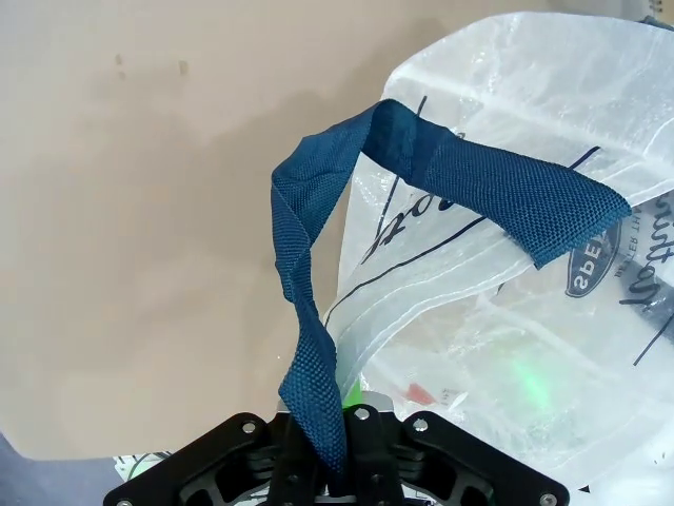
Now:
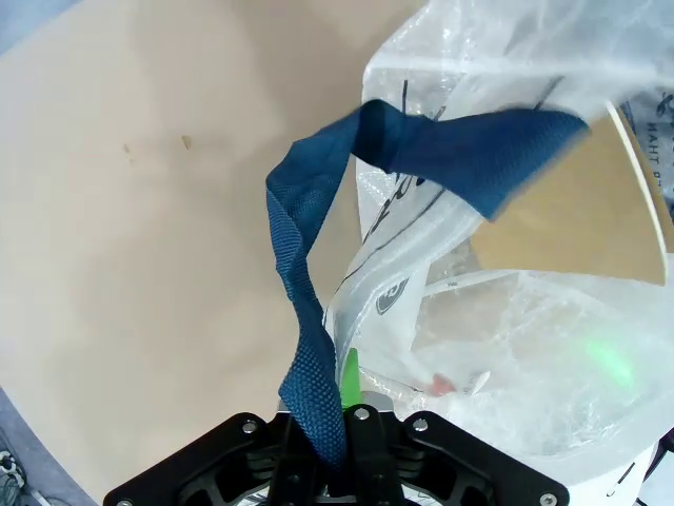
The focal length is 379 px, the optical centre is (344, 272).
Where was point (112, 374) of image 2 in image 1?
[46, 313]
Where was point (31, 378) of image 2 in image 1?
out of view
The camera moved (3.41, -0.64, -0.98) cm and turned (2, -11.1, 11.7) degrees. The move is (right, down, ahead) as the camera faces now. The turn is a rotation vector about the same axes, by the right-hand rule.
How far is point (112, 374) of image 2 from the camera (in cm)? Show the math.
In image 1: (46, 313)
Lens distortion: too large to triangulate
Depth by eye ≈ 34.1 cm
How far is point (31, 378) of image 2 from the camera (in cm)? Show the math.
In image 1: out of view, so can't triangulate
Depth by eye ≈ 32.0 cm
